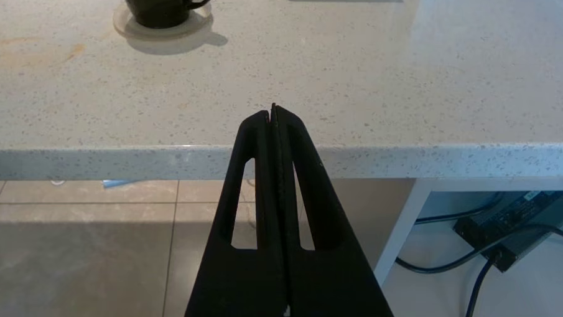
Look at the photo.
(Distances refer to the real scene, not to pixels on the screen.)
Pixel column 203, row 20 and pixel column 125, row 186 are 99.5 cm apart.
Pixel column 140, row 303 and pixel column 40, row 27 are 85.2 cm apart.
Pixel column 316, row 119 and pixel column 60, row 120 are 20.4 cm apart.
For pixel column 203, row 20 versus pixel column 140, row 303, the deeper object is pixel column 140, row 303.
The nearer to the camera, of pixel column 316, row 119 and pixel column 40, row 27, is pixel column 316, row 119.
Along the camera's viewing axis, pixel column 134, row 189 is 127.1 cm out.
